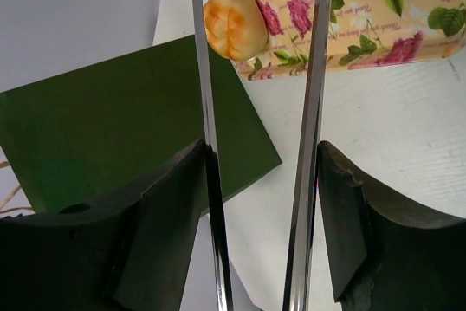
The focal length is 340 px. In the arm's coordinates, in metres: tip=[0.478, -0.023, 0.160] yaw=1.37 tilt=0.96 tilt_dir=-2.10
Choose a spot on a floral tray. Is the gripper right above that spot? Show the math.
Floral tray: at (403, 6)
Where the gripper would land: (446, 59)
Error right in the picture ≈ -0.037 m
Error up in the picture ≈ 0.025 m
Picture right, in the arm's axes = (cos(yaw), sin(yaw)) = (cos(1.37), sin(1.37)) = (0.199, 0.980)
Picture up, in the arm's axes = (-sin(yaw), cos(yaw)) = (-0.980, 0.199)
Move = error right × picture right + error up × picture up = -0.037 × (0.199, 0.980) + 0.025 × (-0.980, 0.199) = (-0.032, -0.031) m
New position = tip + move = (0.478, -0.023) + (-0.032, -0.031) = (0.446, -0.054) m
Length of the move = √((-0.032)² + (-0.031)²) = 0.045 m
Lined up (within 0.02 m)? 0.045 ≥ 0.02, so no
